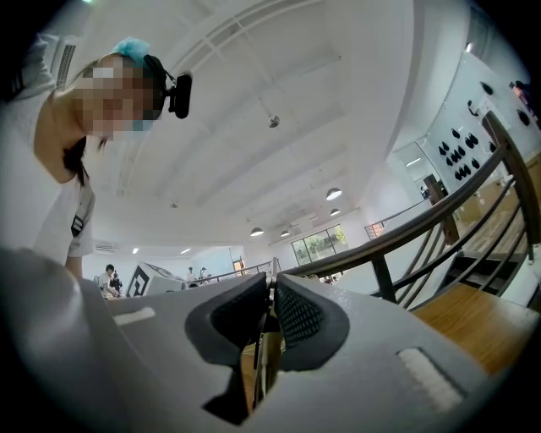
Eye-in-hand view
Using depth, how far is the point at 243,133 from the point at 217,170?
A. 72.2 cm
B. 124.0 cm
B
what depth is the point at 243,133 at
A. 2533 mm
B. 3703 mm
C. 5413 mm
A
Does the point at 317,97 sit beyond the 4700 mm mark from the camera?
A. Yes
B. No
B
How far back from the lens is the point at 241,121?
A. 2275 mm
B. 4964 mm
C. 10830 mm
A
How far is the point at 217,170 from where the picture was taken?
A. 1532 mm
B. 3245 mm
B
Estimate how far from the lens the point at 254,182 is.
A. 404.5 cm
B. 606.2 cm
A
